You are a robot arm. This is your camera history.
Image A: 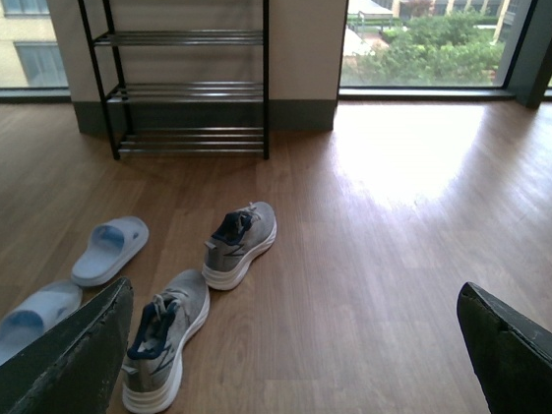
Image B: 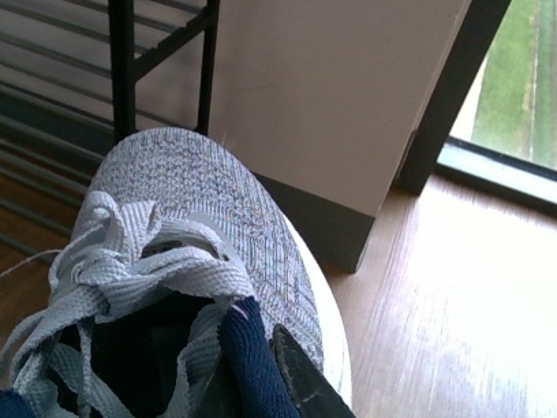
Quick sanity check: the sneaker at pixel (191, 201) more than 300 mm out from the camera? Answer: No
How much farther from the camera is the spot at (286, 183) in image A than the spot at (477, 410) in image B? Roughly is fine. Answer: 425 mm
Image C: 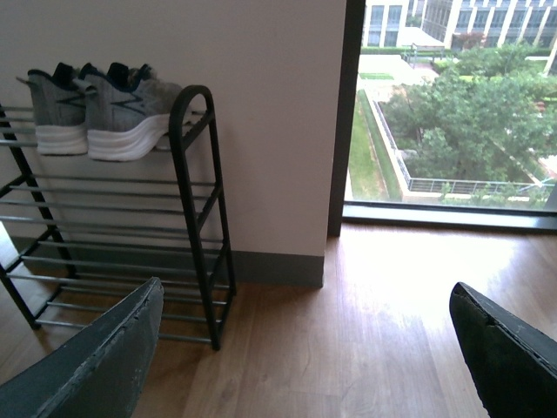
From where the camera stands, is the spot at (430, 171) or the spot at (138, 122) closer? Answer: The spot at (138, 122)
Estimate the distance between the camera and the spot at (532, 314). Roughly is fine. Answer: Approximately 917 mm
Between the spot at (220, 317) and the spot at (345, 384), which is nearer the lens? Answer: The spot at (345, 384)
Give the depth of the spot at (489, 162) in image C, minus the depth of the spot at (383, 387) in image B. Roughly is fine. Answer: 440 mm
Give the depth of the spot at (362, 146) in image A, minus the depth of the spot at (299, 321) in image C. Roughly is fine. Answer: 492 mm
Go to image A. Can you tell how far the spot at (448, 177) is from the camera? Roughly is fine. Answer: Approximately 1197 mm
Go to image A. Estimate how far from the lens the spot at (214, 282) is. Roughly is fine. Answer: Approximately 779 mm
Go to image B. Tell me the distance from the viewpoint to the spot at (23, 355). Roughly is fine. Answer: Approximately 99 mm
